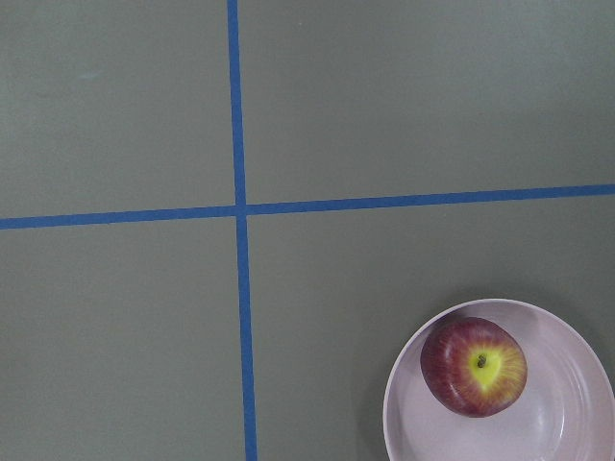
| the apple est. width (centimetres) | 7.6 |
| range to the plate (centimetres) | 40.0 |
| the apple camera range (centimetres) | 34.1 |
